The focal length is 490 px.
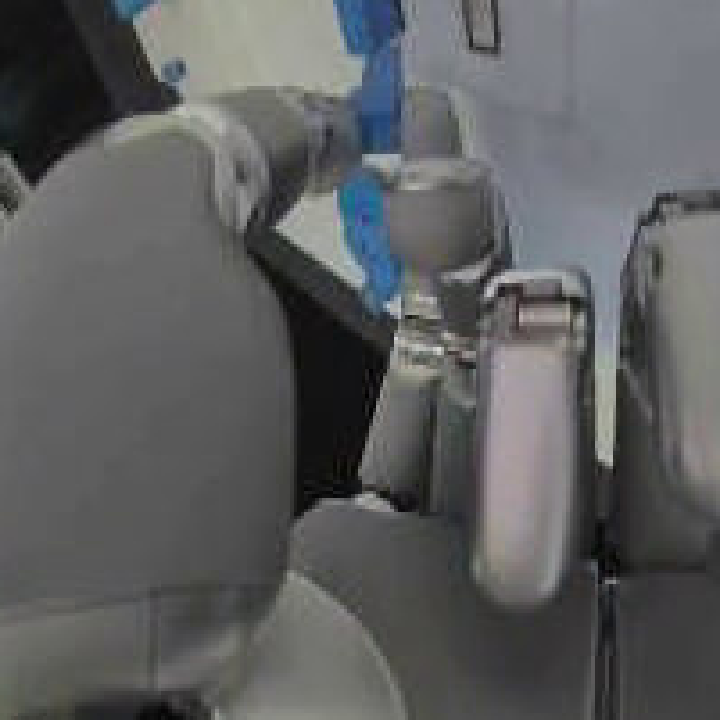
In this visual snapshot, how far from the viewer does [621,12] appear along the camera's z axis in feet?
0.319

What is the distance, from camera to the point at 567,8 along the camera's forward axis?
10.5cm

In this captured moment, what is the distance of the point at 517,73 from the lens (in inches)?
5.00

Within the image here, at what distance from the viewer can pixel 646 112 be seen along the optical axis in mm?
112

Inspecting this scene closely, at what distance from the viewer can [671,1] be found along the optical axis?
3.42 inches

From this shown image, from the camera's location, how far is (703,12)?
83 mm
